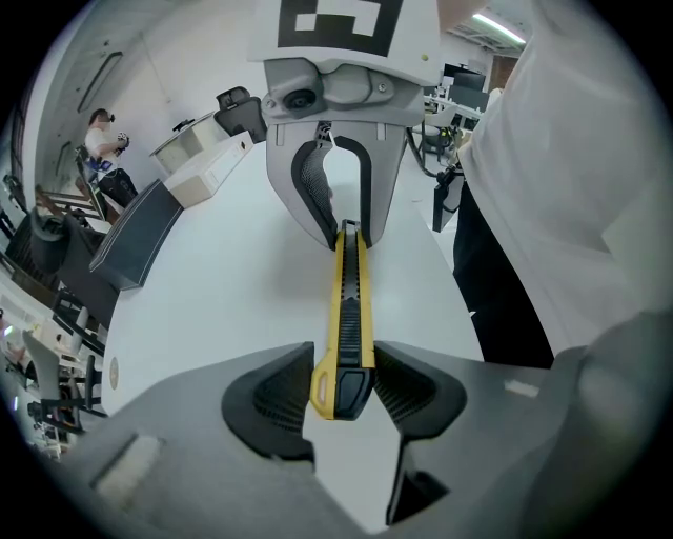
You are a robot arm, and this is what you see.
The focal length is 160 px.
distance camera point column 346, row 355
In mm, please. about 91 mm
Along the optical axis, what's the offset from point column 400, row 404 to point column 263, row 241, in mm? about 113 mm
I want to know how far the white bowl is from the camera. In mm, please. not found
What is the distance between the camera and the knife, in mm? about 106 mm
